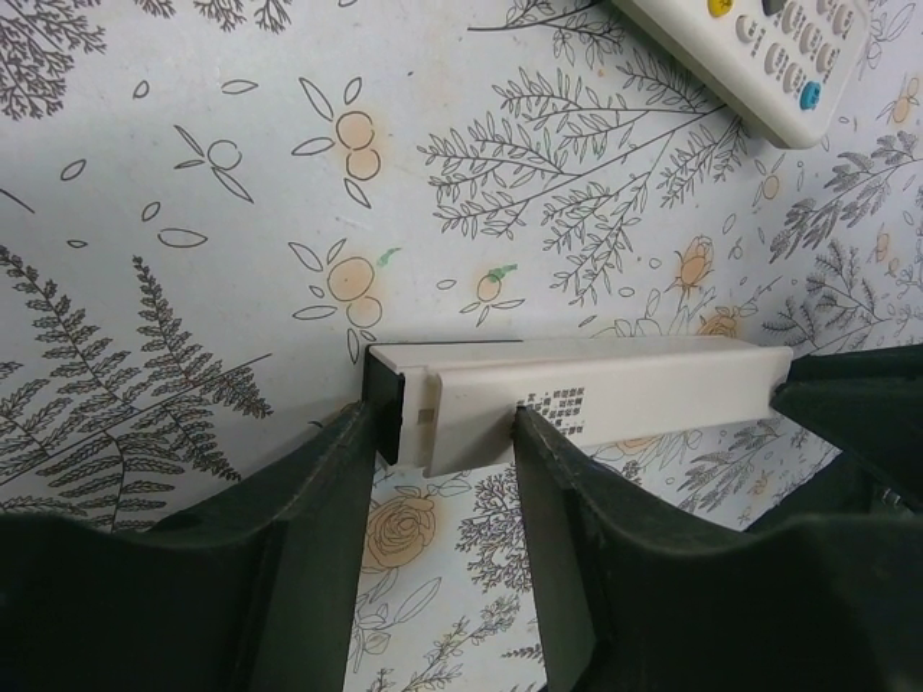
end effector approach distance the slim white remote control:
9.1 cm
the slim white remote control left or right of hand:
right
